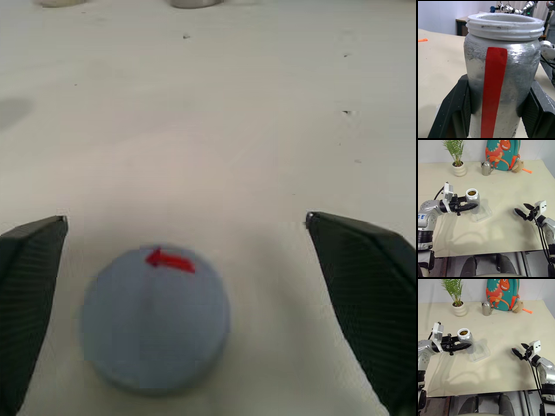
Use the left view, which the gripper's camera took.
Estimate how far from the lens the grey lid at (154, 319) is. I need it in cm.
The camera is 9.8 centimeters from the grey lid at (154, 319).
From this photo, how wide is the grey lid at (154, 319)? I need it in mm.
Just about 45 millimeters.
